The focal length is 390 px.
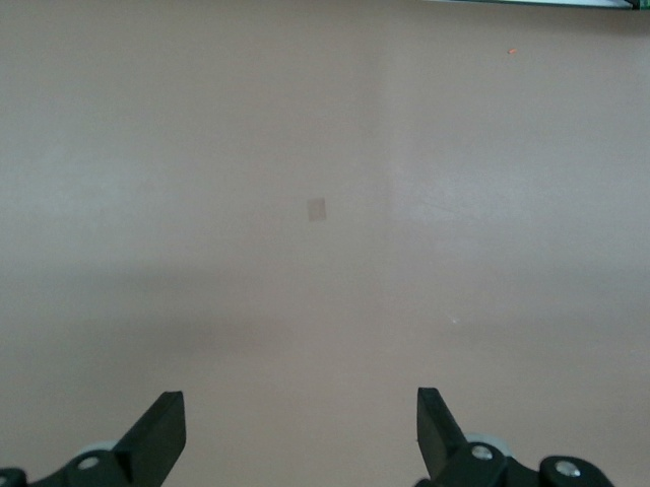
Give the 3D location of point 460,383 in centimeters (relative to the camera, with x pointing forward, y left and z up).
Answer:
(55.1, -18.6, -19.0)

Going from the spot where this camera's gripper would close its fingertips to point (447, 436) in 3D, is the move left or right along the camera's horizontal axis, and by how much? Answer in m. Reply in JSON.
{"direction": "right", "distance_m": 0.045}

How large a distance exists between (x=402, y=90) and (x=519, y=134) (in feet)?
0.560

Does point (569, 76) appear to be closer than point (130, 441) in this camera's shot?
No

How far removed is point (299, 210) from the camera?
0.526 m

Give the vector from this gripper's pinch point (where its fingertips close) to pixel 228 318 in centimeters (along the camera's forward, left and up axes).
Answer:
(36.7, 12.5, -3.3)

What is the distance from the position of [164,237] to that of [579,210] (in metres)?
0.569

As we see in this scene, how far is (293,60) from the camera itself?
0.512 metres

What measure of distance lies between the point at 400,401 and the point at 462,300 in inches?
6.50

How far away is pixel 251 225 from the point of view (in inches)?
20.65

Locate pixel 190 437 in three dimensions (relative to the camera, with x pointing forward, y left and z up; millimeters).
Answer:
(539, 190, -262)

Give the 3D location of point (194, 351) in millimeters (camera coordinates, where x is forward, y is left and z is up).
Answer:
(532, 181, -141)

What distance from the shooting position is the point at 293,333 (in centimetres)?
53.6

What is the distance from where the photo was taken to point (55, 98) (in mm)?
501

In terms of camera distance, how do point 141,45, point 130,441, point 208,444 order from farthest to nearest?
point 208,444 > point 141,45 > point 130,441

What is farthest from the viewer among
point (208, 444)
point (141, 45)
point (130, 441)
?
point (208, 444)

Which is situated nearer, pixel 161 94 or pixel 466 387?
pixel 161 94

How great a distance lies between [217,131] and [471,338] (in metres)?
0.445

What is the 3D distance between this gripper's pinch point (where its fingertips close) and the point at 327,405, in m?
0.412

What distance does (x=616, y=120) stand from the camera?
538mm

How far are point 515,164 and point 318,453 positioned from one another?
1.588 ft

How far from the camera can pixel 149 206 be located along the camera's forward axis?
1.694ft

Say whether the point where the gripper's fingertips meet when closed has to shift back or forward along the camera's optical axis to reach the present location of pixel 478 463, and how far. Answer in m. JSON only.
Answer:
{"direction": "back", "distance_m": 0.066}

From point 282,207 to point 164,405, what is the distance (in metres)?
0.403

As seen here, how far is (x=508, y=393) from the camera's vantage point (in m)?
0.556

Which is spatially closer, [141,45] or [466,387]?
[141,45]

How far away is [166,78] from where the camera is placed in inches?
19.92
